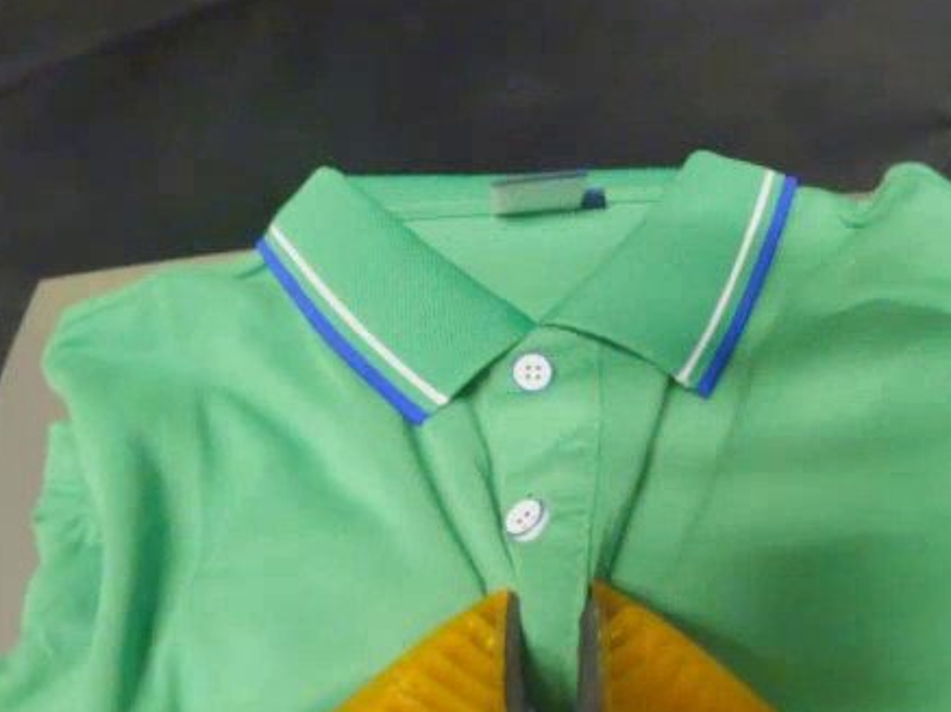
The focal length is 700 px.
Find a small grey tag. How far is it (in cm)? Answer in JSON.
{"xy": [542, 192], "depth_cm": 19.8}
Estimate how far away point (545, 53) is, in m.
0.517
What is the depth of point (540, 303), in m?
0.182
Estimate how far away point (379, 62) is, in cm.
49.6
